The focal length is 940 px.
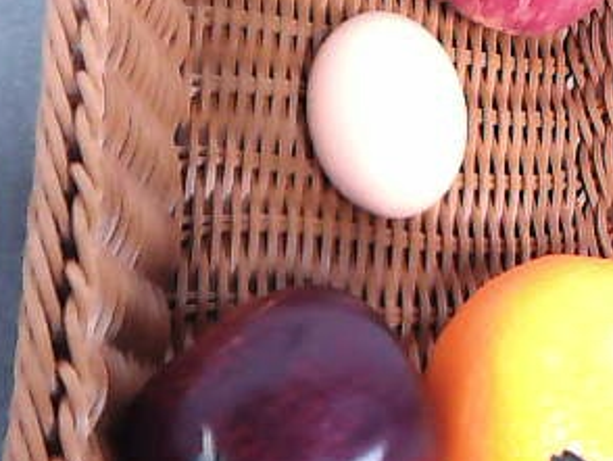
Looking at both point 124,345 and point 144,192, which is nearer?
point 124,345

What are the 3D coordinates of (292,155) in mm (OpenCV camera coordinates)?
(-4, -22, 280)

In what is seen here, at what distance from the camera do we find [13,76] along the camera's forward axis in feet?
0.906

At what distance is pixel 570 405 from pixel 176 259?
10.9cm

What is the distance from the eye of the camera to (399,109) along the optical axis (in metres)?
0.248

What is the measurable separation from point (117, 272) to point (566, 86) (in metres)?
0.174

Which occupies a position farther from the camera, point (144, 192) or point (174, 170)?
point (174, 170)

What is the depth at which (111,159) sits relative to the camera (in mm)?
212

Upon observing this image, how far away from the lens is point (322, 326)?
200mm

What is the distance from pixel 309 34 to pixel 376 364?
0.132 metres

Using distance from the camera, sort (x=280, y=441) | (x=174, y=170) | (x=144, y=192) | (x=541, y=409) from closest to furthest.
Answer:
(x=280, y=441) < (x=541, y=409) < (x=144, y=192) < (x=174, y=170)

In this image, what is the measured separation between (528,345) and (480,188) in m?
0.087

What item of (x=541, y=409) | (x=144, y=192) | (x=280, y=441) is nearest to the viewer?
(x=280, y=441)

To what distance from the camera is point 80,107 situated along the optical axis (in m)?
0.207

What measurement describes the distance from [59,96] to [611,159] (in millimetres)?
172

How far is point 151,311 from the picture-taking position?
0.774ft

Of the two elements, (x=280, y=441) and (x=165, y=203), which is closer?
(x=280, y=441)

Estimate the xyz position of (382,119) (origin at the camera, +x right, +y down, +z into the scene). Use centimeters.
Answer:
(2.0, -2.9, 24.8)

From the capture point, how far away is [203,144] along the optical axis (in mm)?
272

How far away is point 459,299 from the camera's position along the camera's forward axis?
276 millimetres

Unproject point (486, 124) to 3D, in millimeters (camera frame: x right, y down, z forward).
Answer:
(58, -34, 300)

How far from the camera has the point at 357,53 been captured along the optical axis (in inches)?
10.05

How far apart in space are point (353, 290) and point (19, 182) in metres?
0.095
